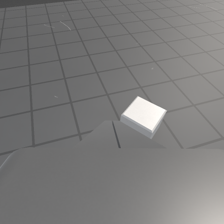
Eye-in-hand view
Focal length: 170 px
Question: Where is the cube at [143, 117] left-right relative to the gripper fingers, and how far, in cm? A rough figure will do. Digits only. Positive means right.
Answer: +3

